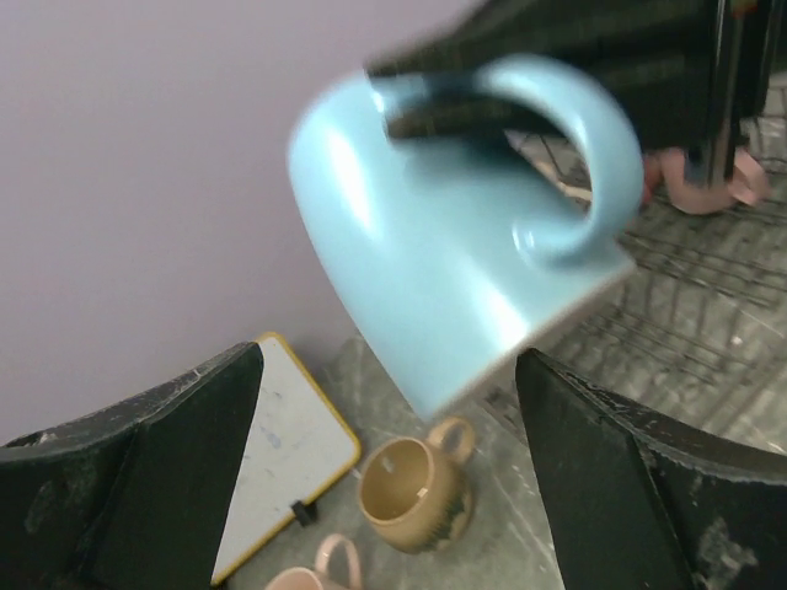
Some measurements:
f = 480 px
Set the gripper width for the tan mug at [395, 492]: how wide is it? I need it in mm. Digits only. 105
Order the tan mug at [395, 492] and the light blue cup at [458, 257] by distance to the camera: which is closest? light blue cup
